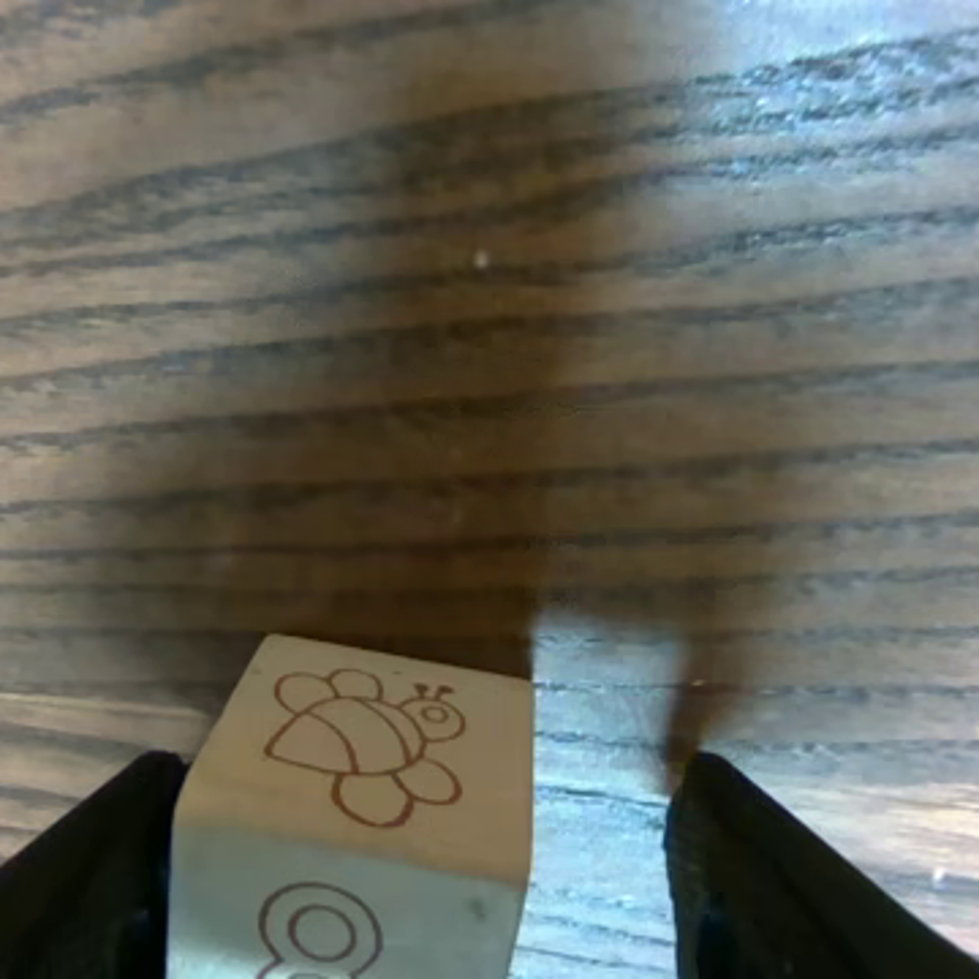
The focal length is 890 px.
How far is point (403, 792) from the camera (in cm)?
8.0
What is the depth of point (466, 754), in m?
0.086
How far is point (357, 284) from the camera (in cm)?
8.8
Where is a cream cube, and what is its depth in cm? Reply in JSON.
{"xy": [354, 811], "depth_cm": 7.7}
